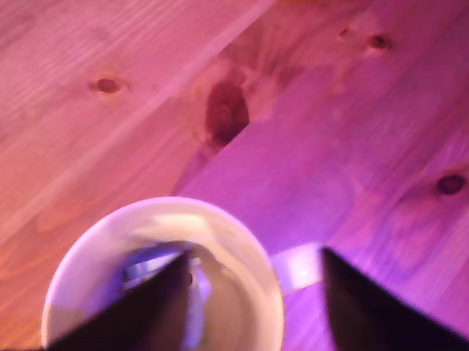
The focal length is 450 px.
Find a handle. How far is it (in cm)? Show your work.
Location: (296, 264)
Endpoints: (294, 247), (308, 286)
Span in pixels = sqrt((308 - 294)^2 + (286 - 247)^2) = 41 px
True span ≈ 1.5 cm
Depth = focal length * true span / span in pixels = 450 * 1.5 / 41 = 16.5 cm
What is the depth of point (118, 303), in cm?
9.9
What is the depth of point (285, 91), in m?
0.270
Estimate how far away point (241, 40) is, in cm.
28.1
